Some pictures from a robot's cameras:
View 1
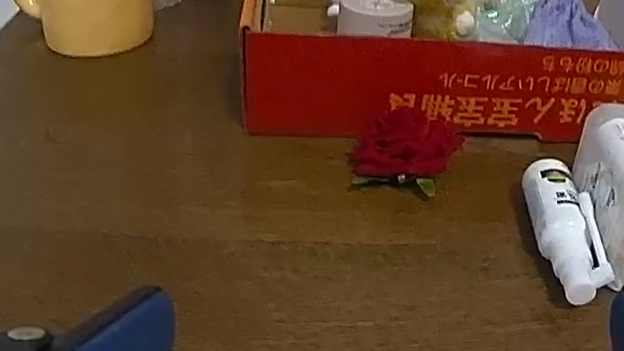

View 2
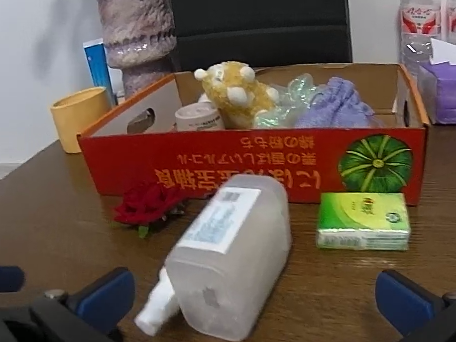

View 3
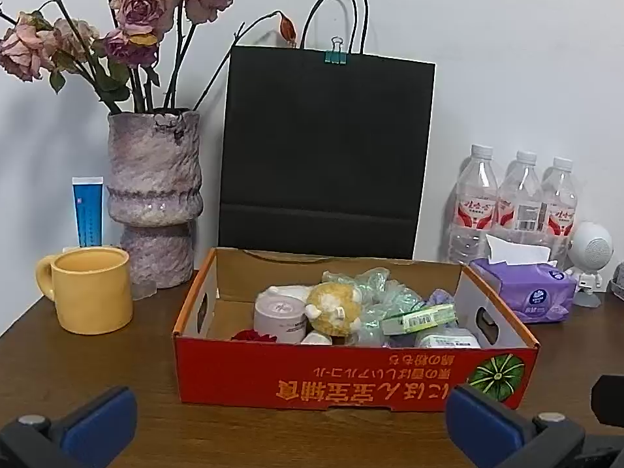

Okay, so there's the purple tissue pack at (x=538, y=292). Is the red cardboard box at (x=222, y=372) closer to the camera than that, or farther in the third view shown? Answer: Closer.
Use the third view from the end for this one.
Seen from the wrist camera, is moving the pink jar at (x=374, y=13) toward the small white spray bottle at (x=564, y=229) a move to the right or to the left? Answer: Right.
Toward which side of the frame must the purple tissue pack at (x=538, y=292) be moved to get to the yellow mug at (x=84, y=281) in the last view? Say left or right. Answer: Left.
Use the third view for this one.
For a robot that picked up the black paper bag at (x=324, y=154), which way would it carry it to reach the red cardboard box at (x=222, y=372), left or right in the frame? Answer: Left.
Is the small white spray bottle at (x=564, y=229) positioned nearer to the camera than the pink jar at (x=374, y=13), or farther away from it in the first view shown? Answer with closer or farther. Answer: Closer.
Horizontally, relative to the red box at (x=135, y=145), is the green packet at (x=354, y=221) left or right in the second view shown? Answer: Right.
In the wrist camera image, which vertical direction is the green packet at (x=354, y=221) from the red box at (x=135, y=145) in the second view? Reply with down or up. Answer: Down.
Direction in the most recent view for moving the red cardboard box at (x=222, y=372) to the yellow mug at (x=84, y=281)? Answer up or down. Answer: Up.
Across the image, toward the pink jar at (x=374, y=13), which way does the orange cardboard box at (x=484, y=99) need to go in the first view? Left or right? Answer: Left.
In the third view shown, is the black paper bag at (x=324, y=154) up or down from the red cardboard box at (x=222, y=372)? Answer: Up.
